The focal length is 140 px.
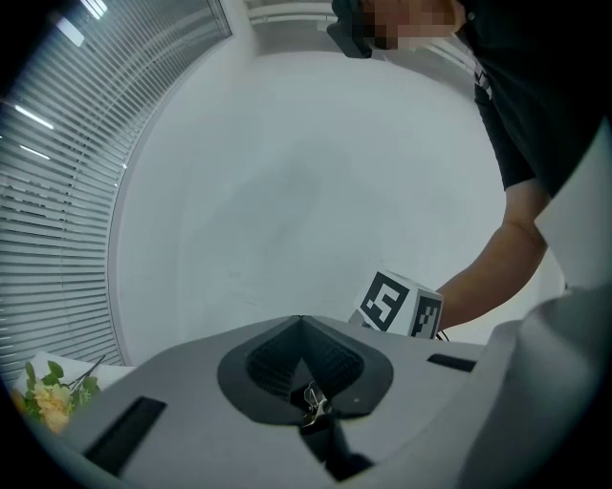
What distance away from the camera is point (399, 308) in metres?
0.117

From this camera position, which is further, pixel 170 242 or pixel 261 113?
pixel 261 113

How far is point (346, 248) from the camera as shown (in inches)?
19.43

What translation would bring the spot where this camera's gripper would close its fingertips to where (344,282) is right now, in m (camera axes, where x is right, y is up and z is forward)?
(0.129, -0.081, 0.377)

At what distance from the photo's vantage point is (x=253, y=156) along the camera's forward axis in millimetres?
533

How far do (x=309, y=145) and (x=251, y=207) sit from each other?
345 millimetres

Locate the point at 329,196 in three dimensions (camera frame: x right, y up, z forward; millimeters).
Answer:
(87, 175, 508)

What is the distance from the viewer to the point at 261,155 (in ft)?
1.745

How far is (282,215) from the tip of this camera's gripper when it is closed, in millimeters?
442

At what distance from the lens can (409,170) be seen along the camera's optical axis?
50.0 centimetres

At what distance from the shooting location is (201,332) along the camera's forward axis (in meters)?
0.515

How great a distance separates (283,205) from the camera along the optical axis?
51.4 cm

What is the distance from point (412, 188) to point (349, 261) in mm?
409

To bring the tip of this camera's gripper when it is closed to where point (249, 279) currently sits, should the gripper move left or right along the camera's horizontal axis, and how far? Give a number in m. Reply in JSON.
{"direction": "left", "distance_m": 0.217}

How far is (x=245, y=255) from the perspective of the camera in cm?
51.2

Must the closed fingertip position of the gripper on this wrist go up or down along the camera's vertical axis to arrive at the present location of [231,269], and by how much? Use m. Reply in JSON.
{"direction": "down", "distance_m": 0.046}

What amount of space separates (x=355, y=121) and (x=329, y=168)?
303 mm

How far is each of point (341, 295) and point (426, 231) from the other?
43.0 cm

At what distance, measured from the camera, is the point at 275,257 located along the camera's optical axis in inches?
19.89

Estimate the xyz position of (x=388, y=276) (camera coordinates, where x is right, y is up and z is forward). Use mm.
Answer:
(91, -36, 144)

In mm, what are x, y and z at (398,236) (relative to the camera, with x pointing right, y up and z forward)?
(347, 28, 486)

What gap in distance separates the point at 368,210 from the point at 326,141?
337 mm

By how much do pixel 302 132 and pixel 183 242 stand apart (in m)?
0.709
